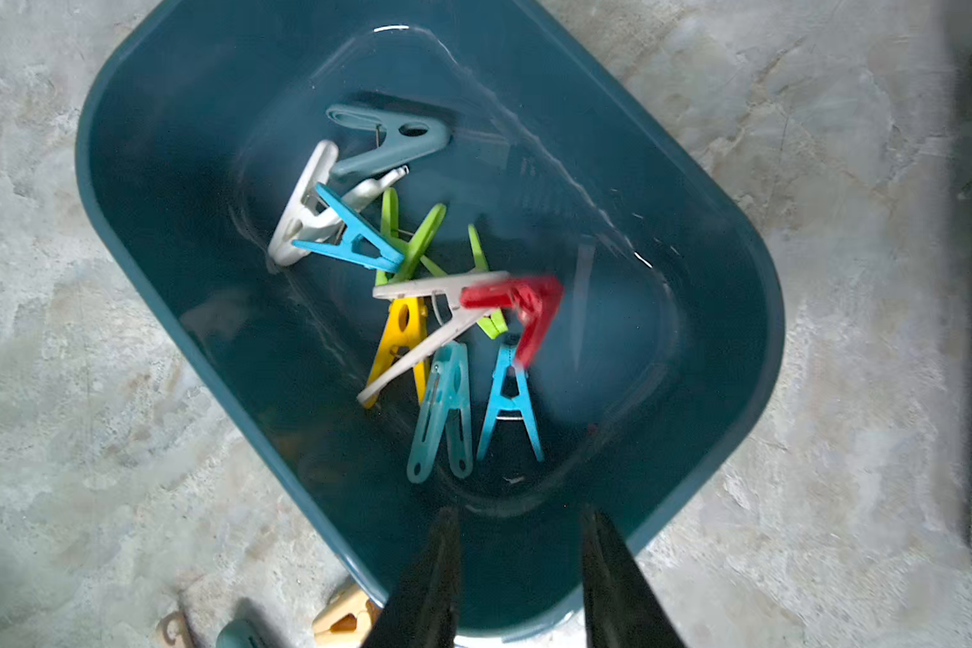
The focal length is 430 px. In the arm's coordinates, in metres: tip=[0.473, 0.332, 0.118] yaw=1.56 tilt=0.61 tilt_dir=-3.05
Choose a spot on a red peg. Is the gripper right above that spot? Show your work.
Red peg: at (528, 295)
Going straight down, the gripper lands at: (523, 445)
Offset right in the picture ≈ 0.003 m
Offset up in the picture ≈ 0.060 m
Picture right, in the arm's axes = (cos(yaw), sin(yaw)) = (cos(1.56), sin(1.56)) = (0.011, 1.000)
Picture up, in the arm's axes = (-sin(yaw), cos(yaw)) = (-1.000, 0.011)
Move = offset right · picture right + offset up · picture up = 0.003 · (0.011, 1.000) + 0.060 · (-1.000, 0.011) = (-0.060, 0.004) m
New position = tip + move = (0.473, 0.332) + (-0.060, 0.004) = (0.413, 0.336) m
Distance to move = √((-0.060)² + 0.004²) = 0.060 m
Lined up (within 0.02 m)? 0.060 ≥ 0.02, so no
